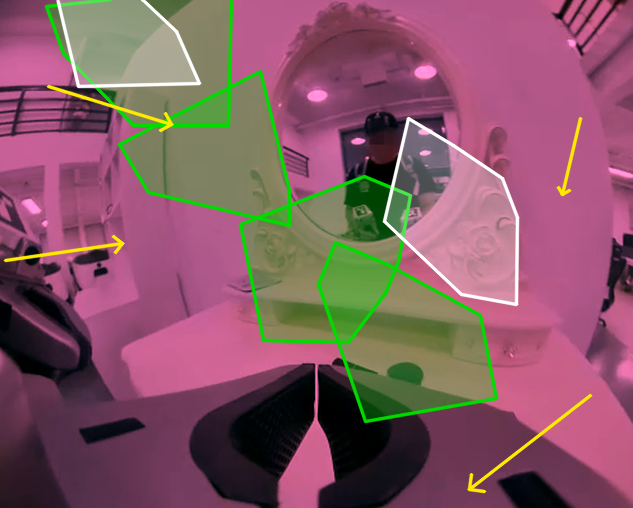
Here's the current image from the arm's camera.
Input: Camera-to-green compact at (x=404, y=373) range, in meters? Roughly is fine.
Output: About 0.25 m.
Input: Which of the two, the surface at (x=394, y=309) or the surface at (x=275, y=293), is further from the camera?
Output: Probably the surface at (x=275, y=293).
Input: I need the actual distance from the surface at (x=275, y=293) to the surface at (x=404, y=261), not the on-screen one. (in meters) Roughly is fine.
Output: About 0.30 m apart.
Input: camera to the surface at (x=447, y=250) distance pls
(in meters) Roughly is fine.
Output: About 0.35 m from the camera.
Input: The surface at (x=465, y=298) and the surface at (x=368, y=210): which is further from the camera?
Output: The surface at (x=368, y=210).
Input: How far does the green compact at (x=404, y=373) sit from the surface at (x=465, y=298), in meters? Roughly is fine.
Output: Estimated: 0.19 m.
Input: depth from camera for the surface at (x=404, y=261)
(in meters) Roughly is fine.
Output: Depth: 0.39 m.
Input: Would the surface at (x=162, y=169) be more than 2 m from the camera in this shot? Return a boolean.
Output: false
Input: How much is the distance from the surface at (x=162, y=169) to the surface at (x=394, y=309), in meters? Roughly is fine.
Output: roughly 1.25 m
